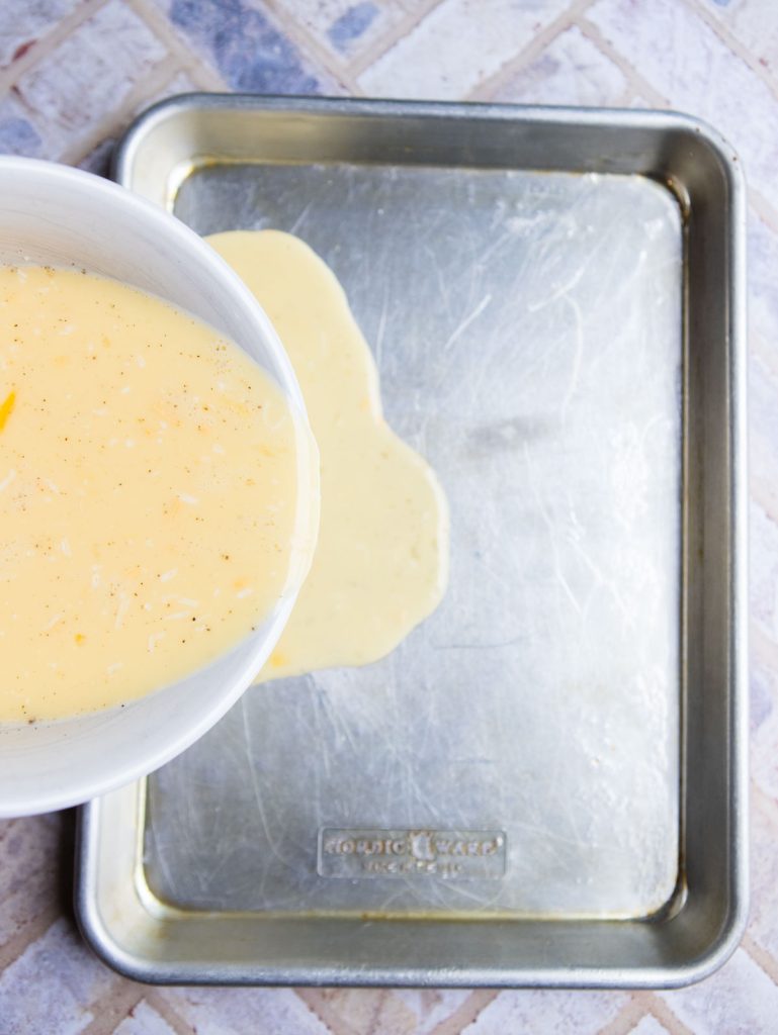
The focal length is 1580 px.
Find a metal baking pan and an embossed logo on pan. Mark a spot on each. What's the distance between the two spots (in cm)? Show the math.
Metal baking pan: at (543, 604), depth ~ 59.2 cm
Embossed logo on pan: at (411, 854), depth ~ 59.0 cm
Gap across the image ~ 10.6 cm
Depth gap = 59.2 - 59.0 = 0.2 cm
Distance = sqrt(gap across the image**2 + depth gap**2) = sqrt(10.6**2 + 0.2**2) = 10.6 cm
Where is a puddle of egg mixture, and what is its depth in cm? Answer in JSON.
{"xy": [355, 472], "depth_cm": 58.8}
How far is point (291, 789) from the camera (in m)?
0.588
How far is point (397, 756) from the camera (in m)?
0.589
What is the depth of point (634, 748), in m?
0.593
